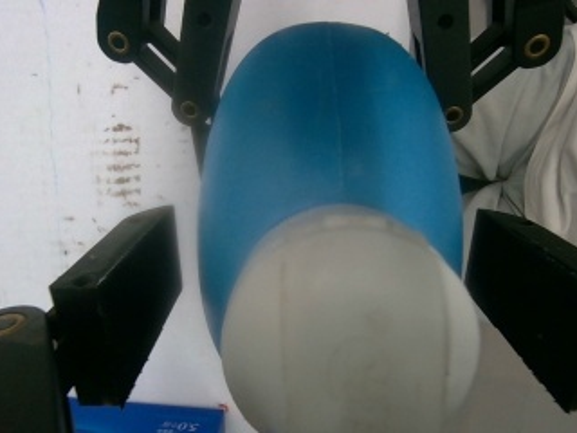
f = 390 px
* **lens-to-surface at (141,112) distance:** 0.332 metres
* **viewer distance to the surface at (119,314):** 0.084 metres
* **distant one of the surface at (112,300), the surface at (71,49):** the surface at (71,49)
